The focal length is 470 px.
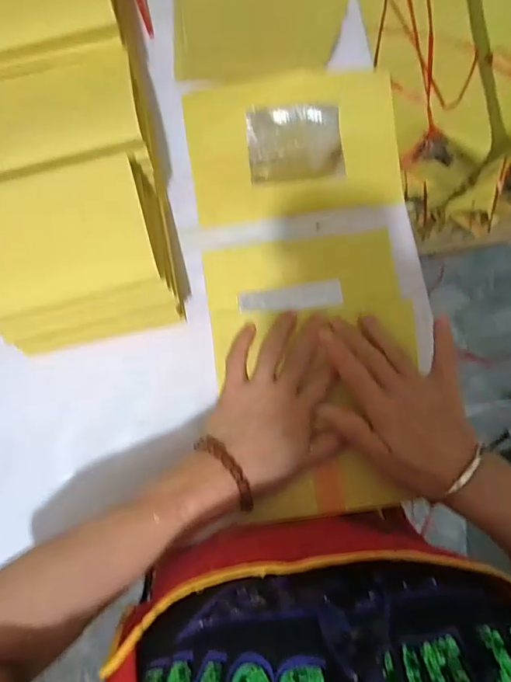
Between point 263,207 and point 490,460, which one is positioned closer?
point 490,460

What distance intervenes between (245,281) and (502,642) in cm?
28.6

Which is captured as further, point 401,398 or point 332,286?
point 332,286

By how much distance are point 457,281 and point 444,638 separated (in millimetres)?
1571

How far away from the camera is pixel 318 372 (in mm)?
365

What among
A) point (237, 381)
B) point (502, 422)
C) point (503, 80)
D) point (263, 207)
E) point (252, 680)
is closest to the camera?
point (252, 680)

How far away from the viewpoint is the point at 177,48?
526 millimetres

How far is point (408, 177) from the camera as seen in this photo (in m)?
1.018

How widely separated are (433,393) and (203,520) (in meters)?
0.191

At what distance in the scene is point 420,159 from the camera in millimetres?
986

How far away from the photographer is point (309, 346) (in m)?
0.374

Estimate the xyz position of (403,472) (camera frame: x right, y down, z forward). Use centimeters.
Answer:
(10.5, 9.3, 33.1)

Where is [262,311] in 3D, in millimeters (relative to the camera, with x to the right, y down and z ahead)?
(6, -24, 390)

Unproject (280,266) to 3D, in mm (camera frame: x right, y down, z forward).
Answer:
(21, -63, 397)

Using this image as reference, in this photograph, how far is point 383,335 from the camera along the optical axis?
37.3cm

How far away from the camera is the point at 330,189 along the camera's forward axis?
20.69 inches

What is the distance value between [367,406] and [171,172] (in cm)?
34.5

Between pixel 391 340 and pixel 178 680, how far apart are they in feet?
0.871

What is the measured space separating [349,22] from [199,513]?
22.22 inches

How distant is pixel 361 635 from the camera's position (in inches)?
8.25

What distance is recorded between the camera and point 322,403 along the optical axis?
1.165ft

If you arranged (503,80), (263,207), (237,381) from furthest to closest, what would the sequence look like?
(503,80), (263,207), (237,381)
